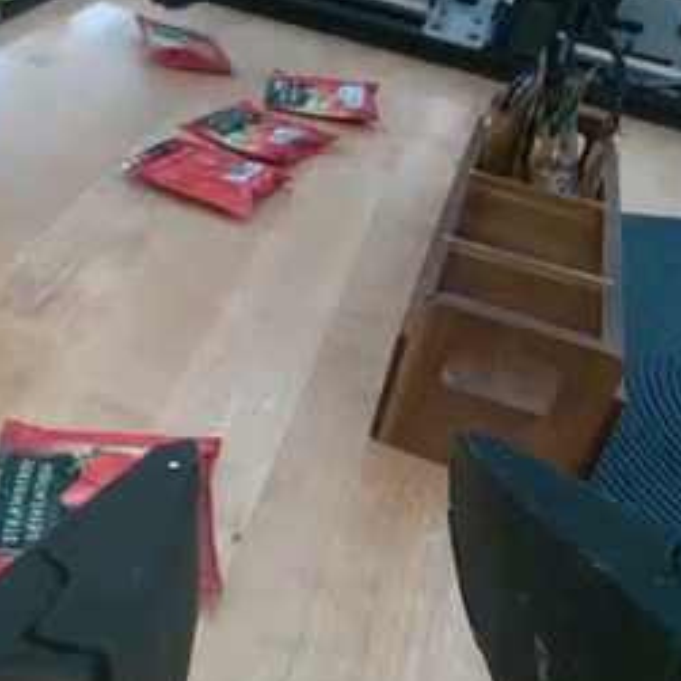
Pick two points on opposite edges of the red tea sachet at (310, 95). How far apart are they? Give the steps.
Actual size ≈ 7.5 cm
Opposite edges: (266, 90), (374, 103)
Size in pixels = √((374 − 266)² + (103 − 90)²) = 109 px
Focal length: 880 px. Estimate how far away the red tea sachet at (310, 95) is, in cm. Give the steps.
Depth = focal length × actual size ÷ size in pixels = 880 × 7.5 ÷ 109 = 60.6 cm
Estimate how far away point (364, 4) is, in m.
0.757
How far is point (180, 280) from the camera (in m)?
0.402
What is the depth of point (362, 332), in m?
0.394
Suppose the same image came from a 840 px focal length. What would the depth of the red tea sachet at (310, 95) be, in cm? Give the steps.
Depth = focal length × actual size ÷ size in pixels = 840 × 7.5 ÷ 109 = 57.8 cm
